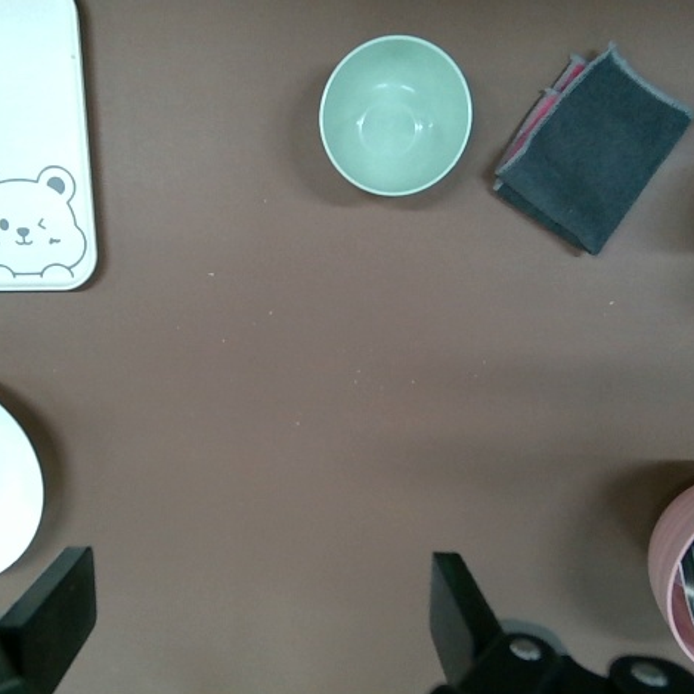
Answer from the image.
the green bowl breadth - 121 millimetres
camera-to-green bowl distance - 484 millimetres
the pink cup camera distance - 496 millimetres
